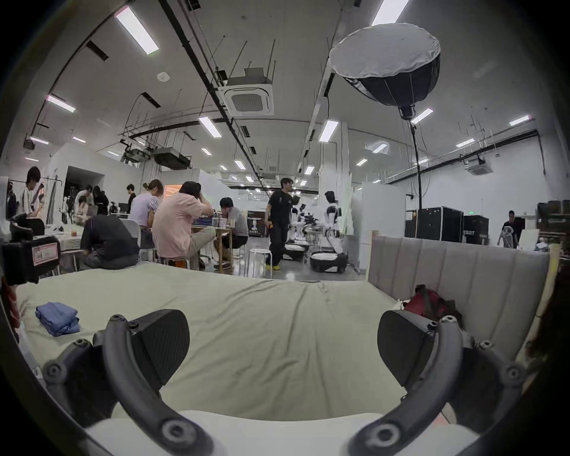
Could you estimate how far pixel (313,93) is from the camera in meters? Return JSON.
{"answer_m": 3.75}
Please report how much more distance separates the camera from pixel (386,229) than from pixel (363,290). Answer in meters. Return JSON.
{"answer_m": 1.94}
Taking 2 m as the threshold, is pixel (333,196) beyond it from the camera? Return JSON.
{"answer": true}
Camera-wise, pixel (374,210) or pixel (215,283), which is closer? Return JSON.
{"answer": "pixel (215,283)"}
Find the depth of pixel (278,104). Answer in meters. Return JSON.
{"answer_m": 4.36}
